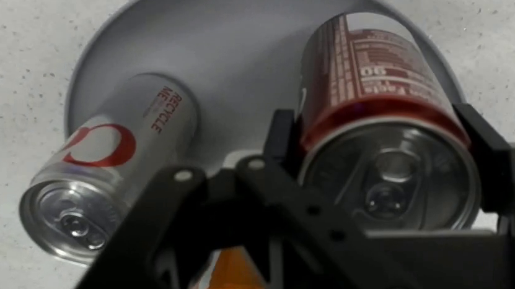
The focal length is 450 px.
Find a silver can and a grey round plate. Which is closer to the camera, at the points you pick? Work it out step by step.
Silver can: pixel (136, 138), depth ≈ 22.9 cm
Grey round plate: pixel (222, 13), depth ≈ 26.4 cm
Compare the depths: 22.9 < 26.4
Closer: silver can
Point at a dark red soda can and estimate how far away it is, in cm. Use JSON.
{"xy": [377, 63], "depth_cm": 16.0}
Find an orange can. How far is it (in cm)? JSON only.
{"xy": [232, 280], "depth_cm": 23.7}
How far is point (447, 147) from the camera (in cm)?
13.7
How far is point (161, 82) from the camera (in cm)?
27.8
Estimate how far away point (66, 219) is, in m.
0.21
